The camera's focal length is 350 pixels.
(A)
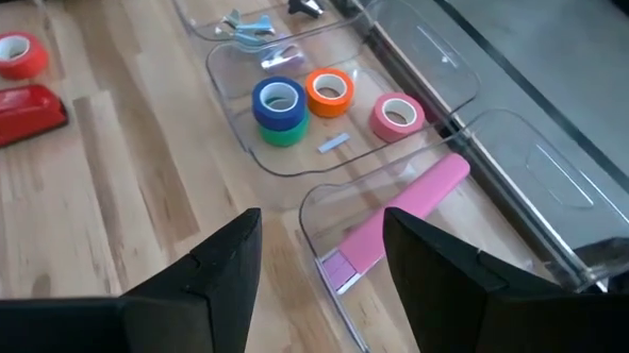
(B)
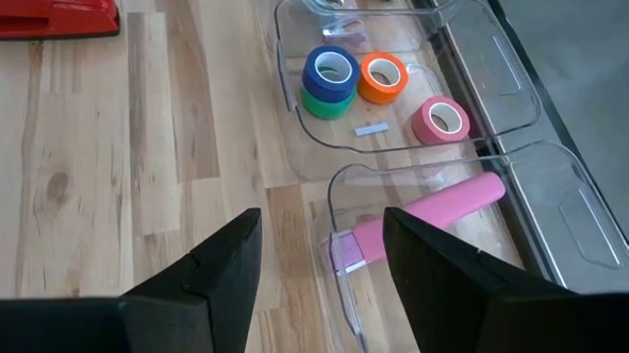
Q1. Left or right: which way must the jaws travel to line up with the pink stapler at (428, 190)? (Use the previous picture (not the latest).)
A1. right

